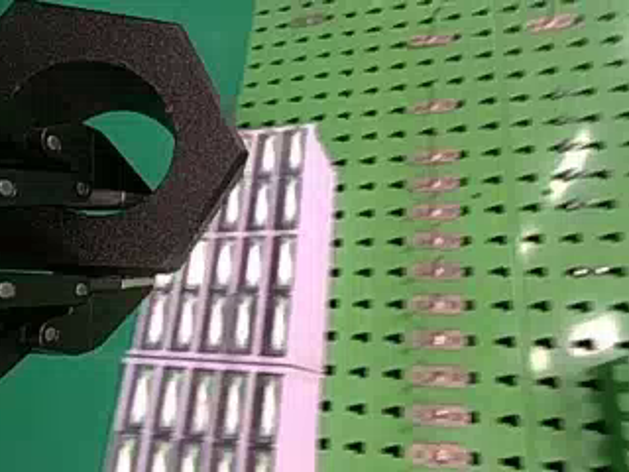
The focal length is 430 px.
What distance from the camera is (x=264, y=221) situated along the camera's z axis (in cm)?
56.5

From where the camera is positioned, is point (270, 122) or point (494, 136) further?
point (270, 122)

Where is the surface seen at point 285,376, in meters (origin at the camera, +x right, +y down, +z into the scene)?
(-0.033, 0.161, 0.485)

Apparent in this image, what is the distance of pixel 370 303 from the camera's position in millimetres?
645

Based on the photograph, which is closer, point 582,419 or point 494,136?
point 582,419

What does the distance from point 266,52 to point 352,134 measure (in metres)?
0.298

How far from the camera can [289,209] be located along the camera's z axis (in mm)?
555

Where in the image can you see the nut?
(209, 148)

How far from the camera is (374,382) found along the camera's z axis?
59.8 cm

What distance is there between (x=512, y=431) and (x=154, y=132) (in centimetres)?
62.8

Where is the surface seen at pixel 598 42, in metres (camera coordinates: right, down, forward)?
(0.471, -0.322, 0.689)

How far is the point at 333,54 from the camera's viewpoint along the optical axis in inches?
33.07

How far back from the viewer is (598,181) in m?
0.609

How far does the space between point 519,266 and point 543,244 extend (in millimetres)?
47

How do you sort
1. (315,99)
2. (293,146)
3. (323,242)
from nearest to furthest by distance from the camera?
(293,146) < (323,242) < (315,99)

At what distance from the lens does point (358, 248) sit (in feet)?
2.224

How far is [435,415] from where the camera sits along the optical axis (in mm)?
560

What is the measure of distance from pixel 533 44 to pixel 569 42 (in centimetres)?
5.5
